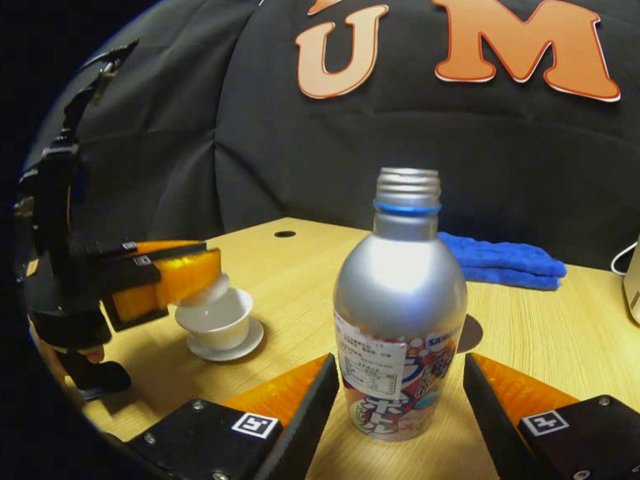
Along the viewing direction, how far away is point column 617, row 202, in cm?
Estimated at 20.7 cm.
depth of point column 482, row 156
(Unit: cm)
35.1 cm from the camera.
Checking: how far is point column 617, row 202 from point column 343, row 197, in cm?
I get 54.9 cm.
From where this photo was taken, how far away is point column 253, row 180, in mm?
Point column 253, row 180 sits about 737 mm away.
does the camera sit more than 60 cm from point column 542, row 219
no
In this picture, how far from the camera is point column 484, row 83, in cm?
That's 29.3 cm.
